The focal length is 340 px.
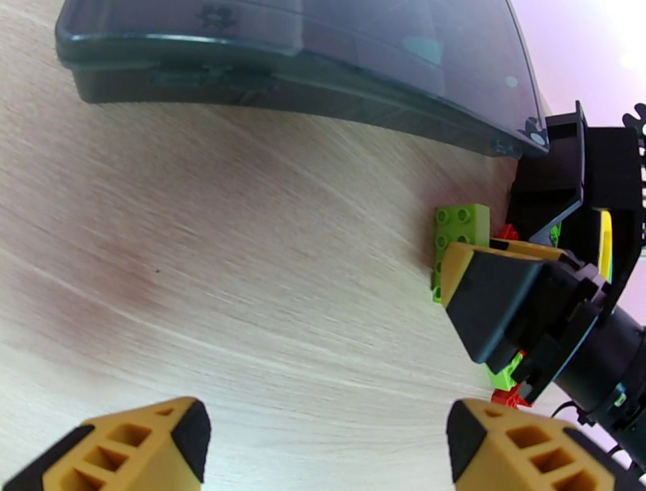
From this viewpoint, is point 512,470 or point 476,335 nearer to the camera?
point 512,470

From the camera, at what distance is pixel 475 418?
76mm

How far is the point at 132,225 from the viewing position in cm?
11.6

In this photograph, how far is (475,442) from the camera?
73 millimetres

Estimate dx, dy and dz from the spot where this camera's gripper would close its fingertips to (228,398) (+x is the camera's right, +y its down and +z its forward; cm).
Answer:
(-4.6, 1.8, 4.9)

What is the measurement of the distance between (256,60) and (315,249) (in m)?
0.095

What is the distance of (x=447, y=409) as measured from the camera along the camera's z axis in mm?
236

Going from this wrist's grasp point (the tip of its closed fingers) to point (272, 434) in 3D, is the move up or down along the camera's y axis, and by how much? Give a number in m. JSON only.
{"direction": "down", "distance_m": 0.044}

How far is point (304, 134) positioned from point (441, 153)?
110 mm

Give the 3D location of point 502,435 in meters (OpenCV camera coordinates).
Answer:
(0.044, 0.045, 0.065)

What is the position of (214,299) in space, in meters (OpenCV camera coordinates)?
(-0.047, 0.020, 0.137)

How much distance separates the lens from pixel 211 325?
13.6cm

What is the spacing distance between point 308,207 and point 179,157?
6.5 cm

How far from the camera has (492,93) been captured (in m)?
0.158

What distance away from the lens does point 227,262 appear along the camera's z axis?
140 mm

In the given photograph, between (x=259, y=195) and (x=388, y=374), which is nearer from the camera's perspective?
(x=259, y=195)

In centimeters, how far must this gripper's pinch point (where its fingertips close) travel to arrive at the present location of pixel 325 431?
9.4

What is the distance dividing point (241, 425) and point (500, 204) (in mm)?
265

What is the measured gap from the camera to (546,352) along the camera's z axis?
0.392ft

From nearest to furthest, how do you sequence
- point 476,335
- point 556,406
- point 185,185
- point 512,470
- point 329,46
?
point 512,470 < point 329,46 < point 185,185 < point 476,335 < point 556,406

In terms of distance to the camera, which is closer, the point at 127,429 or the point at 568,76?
the point at 127,429

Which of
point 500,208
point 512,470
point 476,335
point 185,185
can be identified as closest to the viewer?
point 512,470

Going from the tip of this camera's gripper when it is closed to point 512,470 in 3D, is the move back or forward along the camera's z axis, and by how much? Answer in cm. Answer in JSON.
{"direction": "back", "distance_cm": 3.7}

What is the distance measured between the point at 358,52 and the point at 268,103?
0.164ft

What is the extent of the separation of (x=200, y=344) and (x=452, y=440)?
105mm

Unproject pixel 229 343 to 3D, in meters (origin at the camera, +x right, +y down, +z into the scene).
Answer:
(-0.042, 0.040, 0.140)

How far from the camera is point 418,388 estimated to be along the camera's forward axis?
212mm
